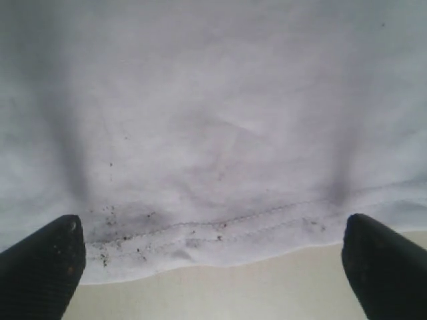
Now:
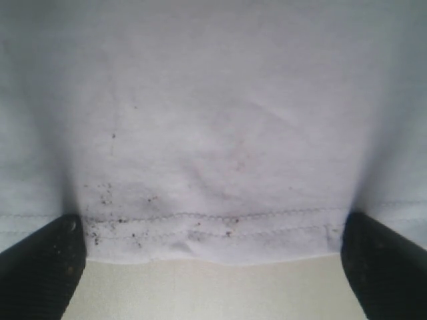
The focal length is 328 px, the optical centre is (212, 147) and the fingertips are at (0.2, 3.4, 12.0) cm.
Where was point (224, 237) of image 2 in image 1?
[217, 241]
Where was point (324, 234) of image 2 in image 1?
[304, 226]
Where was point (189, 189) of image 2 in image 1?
[181, 202]
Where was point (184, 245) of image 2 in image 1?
[183, 252]
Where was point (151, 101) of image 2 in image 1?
[138, 130]
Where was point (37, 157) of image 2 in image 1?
[48, 191]
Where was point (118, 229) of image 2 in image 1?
[123, 246]
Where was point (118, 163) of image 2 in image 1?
[117, 187]
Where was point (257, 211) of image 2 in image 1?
[242, 214]
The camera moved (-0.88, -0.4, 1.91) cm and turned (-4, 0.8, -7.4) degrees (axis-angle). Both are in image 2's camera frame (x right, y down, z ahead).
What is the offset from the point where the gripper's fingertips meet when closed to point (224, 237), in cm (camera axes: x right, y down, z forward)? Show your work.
Same point in image 1: (217, 241)
Lens distortion: small
With the camera's turn undone = (217, 241) rotated by (4, -0.8, 7.4) degrees = (202, 216)
Disparity in x = 202 - 224 = -22 px
Pixels from centre = 202 - 212 = -10 px
Depth = (focal length × move right - pixels from centre × move ahead) / disparity = (328 × (-0.88) - (-10) × 1.91) / (-22) = (-288.64 - (-19.1)) / (-22) = -269.54 / (-22) = 12.3 cm
Right of the camera = (x - centre x) × depth / focal length = (224 - 212) × 12.3 / 328 = 0.5 cm
Down from the camera = (y - centre y) × depth / focal length = (237 - 147) × 12.3 / 328 = 3.4 cm
From the fingertips = (right, down, depth) - fingertips = (0.5, 3.4, 12.3) - (0.2, 3.4, 12.0) = (0.3, 0.0, 0.3) cm
Is that point where the fingertips would close? yes
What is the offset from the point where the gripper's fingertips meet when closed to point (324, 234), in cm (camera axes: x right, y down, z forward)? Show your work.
Same point in image 1: (304, 226)
Lens distortion: small
With the camera's turn undone = (304, 226) rotated by (4, -0.8, 7.4) degrees = (288, 213)
Disparity in x = 288 - 324 = -36 px
Pixels from centre = 288 - 212 = 76 px
Depth = (focal length × move right - pixels from centre × move ahead) / disparity = (328 × (-0.88) - 76 × 1.91) / (-36) = (-288.64 - 145.16) / (-36) = -433.8 / (-36) = 12.1 cm
Right of the camera = (x - centre x) × depth / focal length = (324 - 212) × 12.1 / 328 = 4.1 cm
Down from the camera = (y - centre y) × depth / focal length = (234 - 147) × 12.1 / 328 = 3.2 cm
From the fingertips = (right, down, depth) - fingertips = (4.1, 3.2, 12.1) - (0.2, 3.4, 12.0) = (3.9, -0.2, 0.1) cm
Is that point where the fingertips would close? maybe
